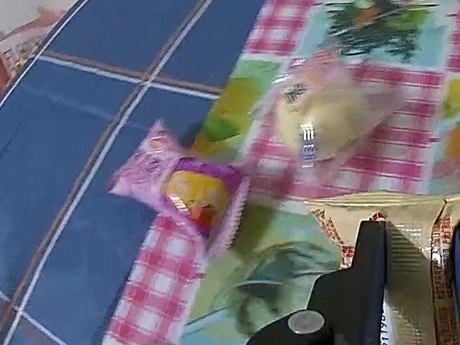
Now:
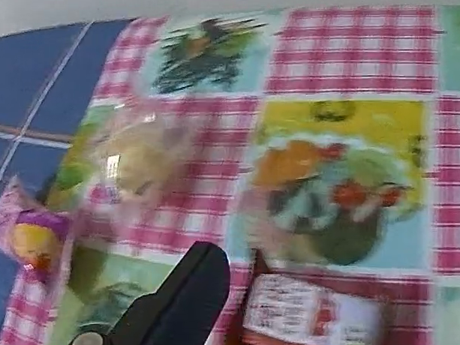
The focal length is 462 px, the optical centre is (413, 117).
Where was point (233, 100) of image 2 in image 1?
[414, 72]
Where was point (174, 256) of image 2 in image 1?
[360, 217]
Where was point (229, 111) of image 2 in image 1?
[410, 82]
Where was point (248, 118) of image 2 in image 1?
[433, 91]
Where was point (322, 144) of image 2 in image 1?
out of view
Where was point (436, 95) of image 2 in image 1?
out of view
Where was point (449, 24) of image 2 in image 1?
out of view
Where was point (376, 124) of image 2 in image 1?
out of view
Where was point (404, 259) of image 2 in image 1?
out of view
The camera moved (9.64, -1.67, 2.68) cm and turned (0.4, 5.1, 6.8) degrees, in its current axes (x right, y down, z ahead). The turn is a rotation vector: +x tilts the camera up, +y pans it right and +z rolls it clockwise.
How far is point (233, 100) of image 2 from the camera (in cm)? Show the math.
In image 1: (414, 72)
Lens distortion: too large to triangulate
Estimated depth ≈ 31.7 cm
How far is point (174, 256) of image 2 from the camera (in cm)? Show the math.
In image 1: (360, 217)
Lens distortion: too large to triangulate
Estimated depth ≈ 24.4 cm
